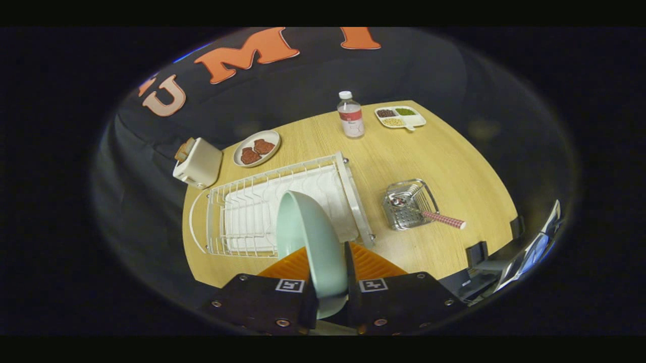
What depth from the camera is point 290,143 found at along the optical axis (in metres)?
0.527

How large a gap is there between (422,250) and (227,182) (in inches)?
24.53

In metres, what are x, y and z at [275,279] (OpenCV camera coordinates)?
(-0.029, 0.058, 0.076)

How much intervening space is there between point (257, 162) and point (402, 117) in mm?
502

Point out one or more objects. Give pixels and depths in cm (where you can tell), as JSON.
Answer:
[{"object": "spoon", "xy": [434, 217], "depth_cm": 24.5}, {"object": "small metal basket", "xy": [409, 204], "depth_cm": 33.0}, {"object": "cream toaster", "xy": [198, 162], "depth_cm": 43.4}, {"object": "clear bottle", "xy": [350, 116]}, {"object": "divided tray", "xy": [399, 117], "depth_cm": 46.1}, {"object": "counter", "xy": [454, 166], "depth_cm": 36.1}]

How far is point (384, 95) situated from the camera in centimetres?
55.1

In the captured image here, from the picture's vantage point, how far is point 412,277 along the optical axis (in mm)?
71

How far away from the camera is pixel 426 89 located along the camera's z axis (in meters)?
0.504

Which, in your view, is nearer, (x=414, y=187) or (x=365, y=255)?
(x=365, y=255)

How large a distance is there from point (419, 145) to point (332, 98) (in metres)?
0.377

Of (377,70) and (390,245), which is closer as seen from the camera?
(390,245)

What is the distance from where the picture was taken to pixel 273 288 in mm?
67

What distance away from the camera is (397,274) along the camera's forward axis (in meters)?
0.084

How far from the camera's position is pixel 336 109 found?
0.587m

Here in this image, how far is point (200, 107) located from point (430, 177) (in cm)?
85.8

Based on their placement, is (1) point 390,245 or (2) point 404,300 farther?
(1) point 390,245

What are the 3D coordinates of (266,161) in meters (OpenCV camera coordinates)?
(-0.201, -0.103, 0.514)

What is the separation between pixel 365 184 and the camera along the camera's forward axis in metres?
0.403
